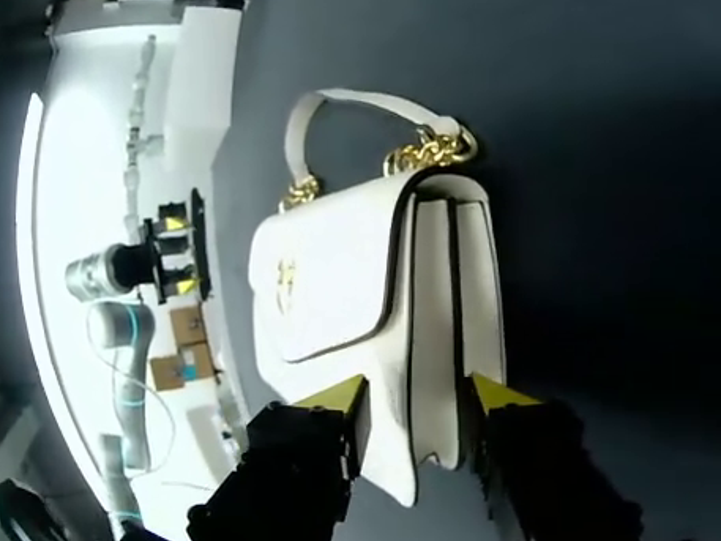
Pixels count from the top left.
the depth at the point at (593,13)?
About 7.0 centimetres.

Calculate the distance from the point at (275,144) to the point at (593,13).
About 33.9 centimetres.

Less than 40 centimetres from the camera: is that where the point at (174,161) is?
No.

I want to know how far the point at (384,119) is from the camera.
About 18.1 centimetres.

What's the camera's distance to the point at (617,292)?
About 8.6 centimetres.

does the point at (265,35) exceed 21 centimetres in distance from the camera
Yes.

